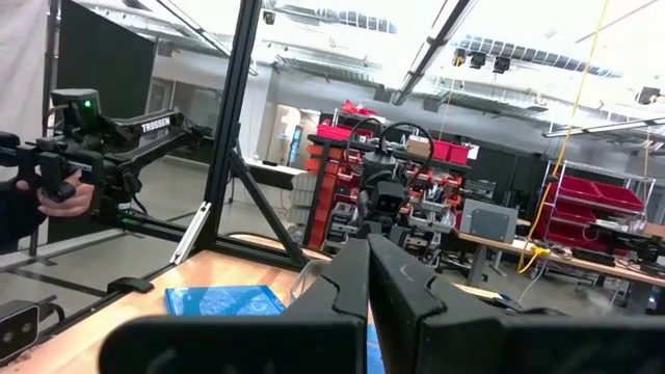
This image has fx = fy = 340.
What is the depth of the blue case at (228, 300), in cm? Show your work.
Real size ≈ 17.0 cm
Opposite edges: (165, 300), (278, 300)
Size in pixels = 278 - 165 = 113 px
Distance = focal length * real size / size in pixels = 340 * 17.0 / 113 = 51.2 cm
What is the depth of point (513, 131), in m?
4.548
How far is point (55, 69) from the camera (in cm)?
210.9
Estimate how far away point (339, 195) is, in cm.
257.0
